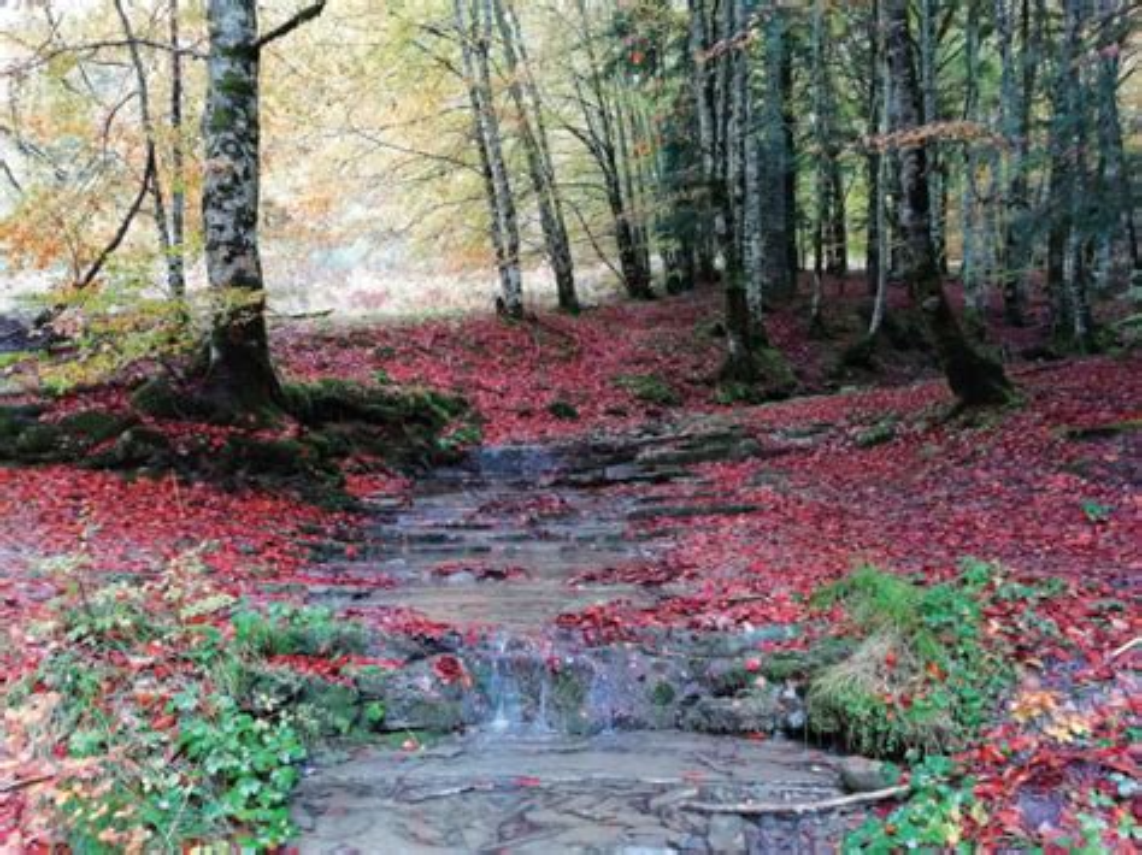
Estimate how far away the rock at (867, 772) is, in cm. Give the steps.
Edge pixels: (837, 774), (898, 772)
Real span ≈ 29.7 cm
Apparent span = √((898 - 837)² + (774 - 772)²) = 61 px
Focal length ≈ 830 px
Depth = focal length · real span / apparent span = 830 · 29.7 / 61 = 404.1 cm
